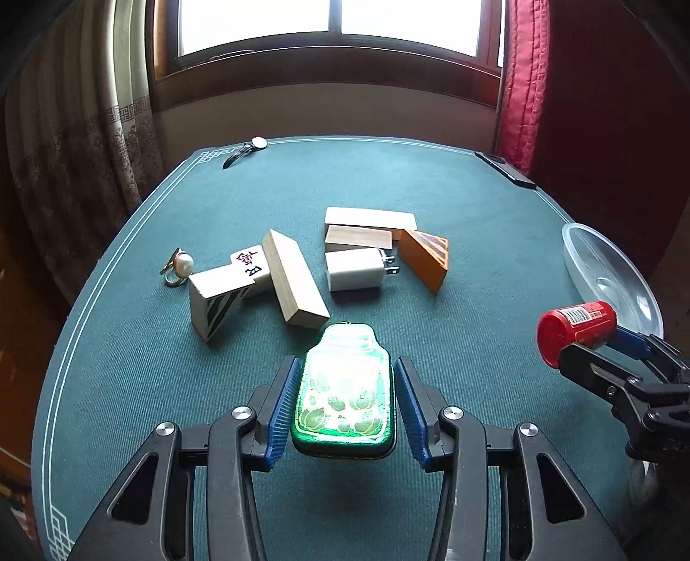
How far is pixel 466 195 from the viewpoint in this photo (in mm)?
348

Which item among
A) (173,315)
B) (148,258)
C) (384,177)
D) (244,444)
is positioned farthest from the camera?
(384,177)

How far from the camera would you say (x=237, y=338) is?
178 mm

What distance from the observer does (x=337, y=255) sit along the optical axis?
0.21 metres

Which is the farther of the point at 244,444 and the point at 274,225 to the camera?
the point at 274,225

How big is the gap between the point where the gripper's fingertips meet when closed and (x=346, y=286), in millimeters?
84

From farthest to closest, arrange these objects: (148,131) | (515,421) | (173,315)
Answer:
(148,131) > (173,315) > (515,421)

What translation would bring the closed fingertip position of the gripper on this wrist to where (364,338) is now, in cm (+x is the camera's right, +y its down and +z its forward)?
(0.9, -1.4, -0.9)

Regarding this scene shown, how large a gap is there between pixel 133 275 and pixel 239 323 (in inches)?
6.20

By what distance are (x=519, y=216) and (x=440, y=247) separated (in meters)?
0.23

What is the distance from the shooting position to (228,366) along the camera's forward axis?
16.4 centimetres

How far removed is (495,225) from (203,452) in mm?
363

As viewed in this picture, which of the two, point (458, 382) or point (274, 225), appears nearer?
point (458, 382)

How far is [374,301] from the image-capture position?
0.21m

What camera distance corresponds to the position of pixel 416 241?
0.21 m

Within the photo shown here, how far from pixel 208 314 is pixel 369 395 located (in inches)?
4.78

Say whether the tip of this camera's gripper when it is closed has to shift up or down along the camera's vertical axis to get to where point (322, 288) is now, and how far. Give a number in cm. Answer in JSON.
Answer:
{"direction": "up", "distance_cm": 3.8}

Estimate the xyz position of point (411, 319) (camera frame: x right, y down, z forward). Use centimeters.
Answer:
(5.0, 2.1, 19.7)

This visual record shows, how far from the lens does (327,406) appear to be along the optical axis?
97 mm

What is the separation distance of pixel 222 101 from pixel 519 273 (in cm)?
79.7

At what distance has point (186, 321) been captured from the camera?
0.18 metres

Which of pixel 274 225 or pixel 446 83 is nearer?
pixel 274 225

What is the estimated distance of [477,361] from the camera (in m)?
0.17

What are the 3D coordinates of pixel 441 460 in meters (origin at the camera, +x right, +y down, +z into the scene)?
(0.028, 0.048, 0.062)

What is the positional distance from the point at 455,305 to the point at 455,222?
133mm

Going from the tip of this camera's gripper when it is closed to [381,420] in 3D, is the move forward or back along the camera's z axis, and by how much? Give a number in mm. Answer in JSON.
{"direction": "back", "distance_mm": 38}

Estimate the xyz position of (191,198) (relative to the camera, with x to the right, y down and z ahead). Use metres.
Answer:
(-0.224, -0.136, 0.322)
